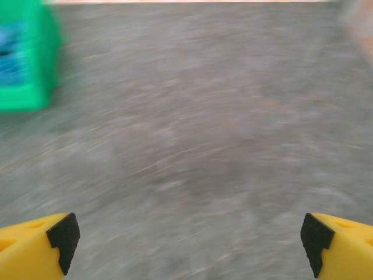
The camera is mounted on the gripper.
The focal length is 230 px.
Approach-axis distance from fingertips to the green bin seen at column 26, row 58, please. 19.5 cm
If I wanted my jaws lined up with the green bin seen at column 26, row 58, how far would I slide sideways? 18.1 cm left
